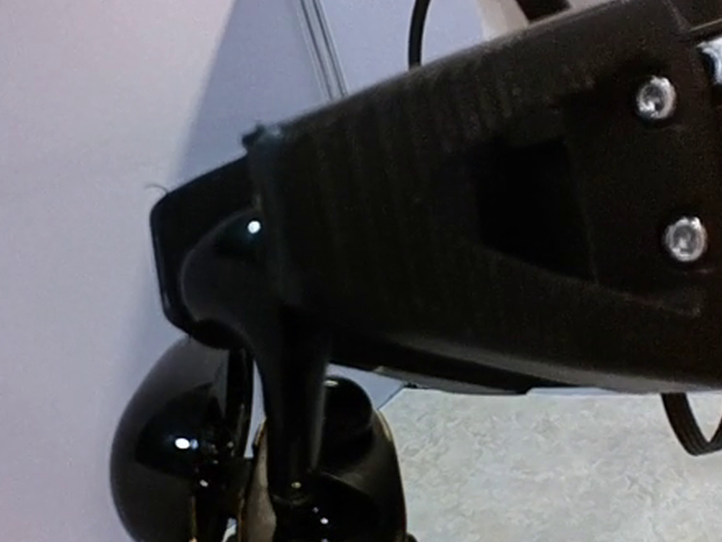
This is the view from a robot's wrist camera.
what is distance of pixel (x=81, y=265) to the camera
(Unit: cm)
~57.9 cm
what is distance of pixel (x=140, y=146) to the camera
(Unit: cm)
~64.8 cm
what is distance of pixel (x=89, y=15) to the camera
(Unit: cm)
~59.3 cm
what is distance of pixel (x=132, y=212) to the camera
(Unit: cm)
~63.4 cm
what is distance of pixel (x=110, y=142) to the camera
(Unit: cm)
~61.7 cm
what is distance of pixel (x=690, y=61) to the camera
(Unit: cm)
~7.1 cm
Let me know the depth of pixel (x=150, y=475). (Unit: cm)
~7.0 cm
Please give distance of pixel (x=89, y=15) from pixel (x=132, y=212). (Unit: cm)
~26.2 cm
